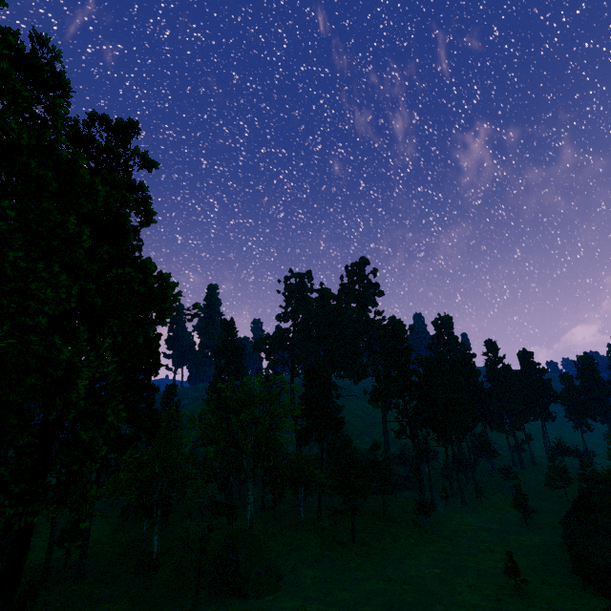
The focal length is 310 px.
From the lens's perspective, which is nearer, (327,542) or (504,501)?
(327,542)

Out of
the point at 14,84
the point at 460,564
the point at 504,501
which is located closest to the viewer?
the point at 14,84

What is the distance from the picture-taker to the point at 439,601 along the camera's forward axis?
1199 inches

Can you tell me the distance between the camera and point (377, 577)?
3584cm

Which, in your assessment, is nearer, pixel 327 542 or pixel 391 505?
pixel 327 542

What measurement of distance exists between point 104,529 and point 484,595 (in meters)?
55.2

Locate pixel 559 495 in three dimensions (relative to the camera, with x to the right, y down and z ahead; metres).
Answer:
(53.30, 39.70, 64.00)

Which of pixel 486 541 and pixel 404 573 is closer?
pixel 404 573

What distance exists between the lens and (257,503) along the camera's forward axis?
61.4 m

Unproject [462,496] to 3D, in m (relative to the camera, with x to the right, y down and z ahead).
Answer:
(31.55, 38.46, 61.38)

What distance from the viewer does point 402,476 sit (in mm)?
71625

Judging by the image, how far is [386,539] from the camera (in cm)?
4462

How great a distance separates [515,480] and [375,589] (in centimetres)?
5614

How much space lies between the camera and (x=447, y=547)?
4344cm

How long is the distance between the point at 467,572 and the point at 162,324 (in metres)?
44.8

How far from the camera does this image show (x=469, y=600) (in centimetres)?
3041

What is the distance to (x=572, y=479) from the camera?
61594 millimetres

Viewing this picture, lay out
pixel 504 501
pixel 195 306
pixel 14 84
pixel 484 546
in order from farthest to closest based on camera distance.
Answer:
1. pixel 504 501
2. pixel 484 546
3. pixel 195 306
4. pixel 14 84

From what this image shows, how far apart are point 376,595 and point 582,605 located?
18941 mm

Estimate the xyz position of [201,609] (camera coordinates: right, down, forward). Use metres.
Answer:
(-10.11, 29.69, 29.83)

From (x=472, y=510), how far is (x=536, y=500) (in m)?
15.0

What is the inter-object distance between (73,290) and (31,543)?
56561mm

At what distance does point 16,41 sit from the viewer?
1099cm
